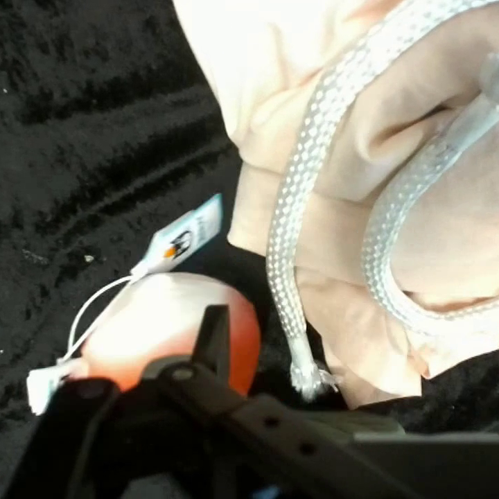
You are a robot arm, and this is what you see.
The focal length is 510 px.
I need the white tag seen at [46, 378] at the paper tag seen at [190, 231]. Do I move it left or right in the picture?
Answer:
right
With the gripper camera view in mind, would the paper tag seen at [190, 231] be wider than 10 mm?
Answer:
yes
Tell me whether the paper tag seen at [190, 231] needs to go down or up in the image to reach the white tag seen at [46, 378].
Answer:
down
